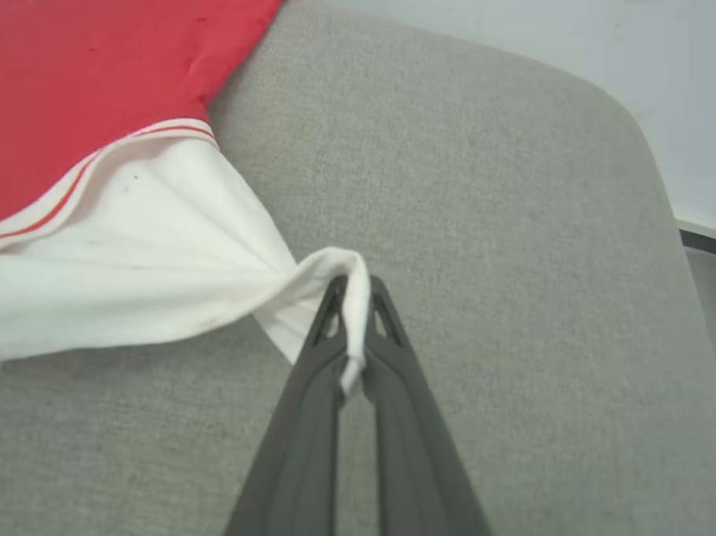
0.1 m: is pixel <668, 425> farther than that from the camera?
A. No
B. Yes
B. Yes
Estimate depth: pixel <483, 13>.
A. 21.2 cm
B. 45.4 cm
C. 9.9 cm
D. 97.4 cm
B. 45.4 cm
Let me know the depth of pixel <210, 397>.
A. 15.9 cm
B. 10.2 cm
A. 15.9 cm
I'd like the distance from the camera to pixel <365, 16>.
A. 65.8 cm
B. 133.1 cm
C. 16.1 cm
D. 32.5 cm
D. 32.5 cm
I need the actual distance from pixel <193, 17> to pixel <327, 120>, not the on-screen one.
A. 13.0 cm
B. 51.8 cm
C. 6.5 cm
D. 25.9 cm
A. 13.0 cm
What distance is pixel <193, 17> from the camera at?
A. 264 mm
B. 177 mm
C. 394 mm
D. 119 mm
A. 264 mm
